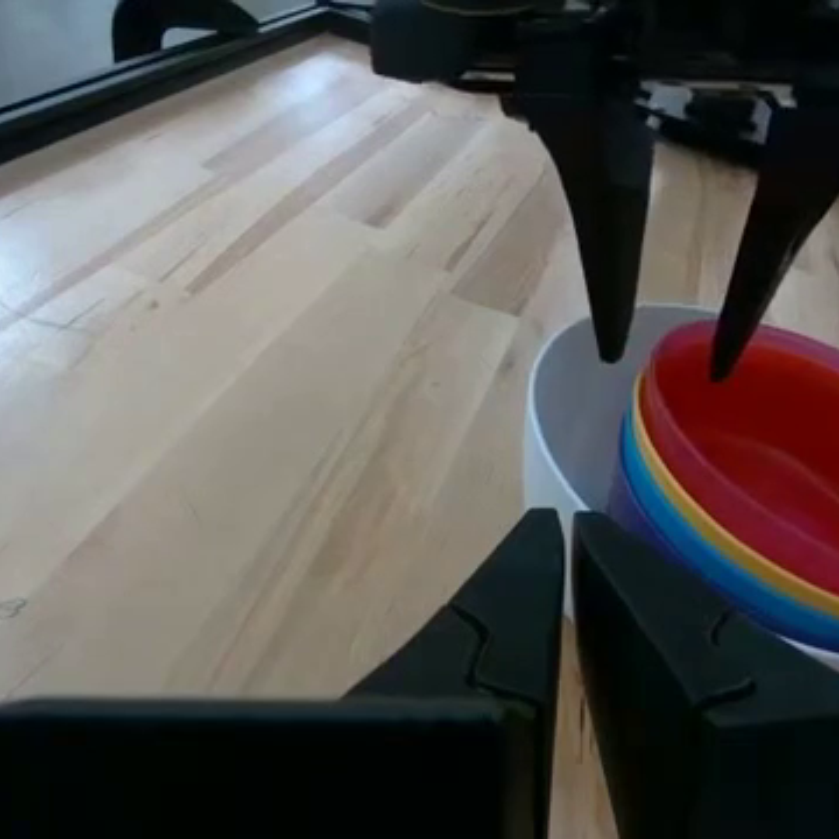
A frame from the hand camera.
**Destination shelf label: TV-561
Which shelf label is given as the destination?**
TV-561

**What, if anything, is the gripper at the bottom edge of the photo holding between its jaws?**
It isn't holding anything between its jaws.

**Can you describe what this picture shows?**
Two black robot grippers are near a stack of colourful bowls inside a larger white container on a light wooden surface.

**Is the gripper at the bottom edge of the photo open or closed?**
It is closed or very nearly closed, with only a narrow gap between its jaws.

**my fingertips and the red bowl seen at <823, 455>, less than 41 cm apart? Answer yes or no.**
yes

